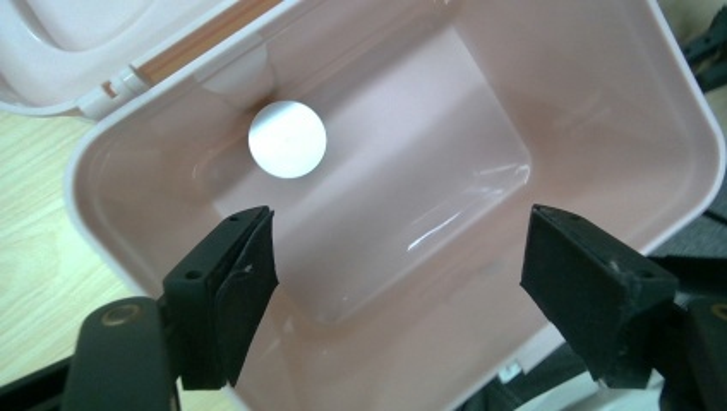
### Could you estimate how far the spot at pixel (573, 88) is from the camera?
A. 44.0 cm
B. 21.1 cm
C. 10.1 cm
B

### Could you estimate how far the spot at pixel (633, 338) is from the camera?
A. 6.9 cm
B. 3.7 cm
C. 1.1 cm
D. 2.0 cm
A

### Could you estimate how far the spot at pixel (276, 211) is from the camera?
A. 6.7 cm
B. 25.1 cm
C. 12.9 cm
B

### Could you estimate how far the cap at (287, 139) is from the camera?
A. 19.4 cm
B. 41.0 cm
A

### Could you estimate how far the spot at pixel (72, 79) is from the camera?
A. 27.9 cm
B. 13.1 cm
B

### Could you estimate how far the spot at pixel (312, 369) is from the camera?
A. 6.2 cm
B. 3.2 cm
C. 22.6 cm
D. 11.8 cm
C

